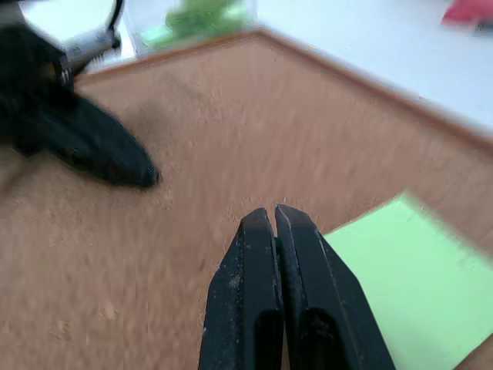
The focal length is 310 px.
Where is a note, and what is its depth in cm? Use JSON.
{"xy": [408, 270], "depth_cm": 11.5}
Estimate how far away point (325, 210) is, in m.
0.14
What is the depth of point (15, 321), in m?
0.11
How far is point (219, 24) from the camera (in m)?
0.35
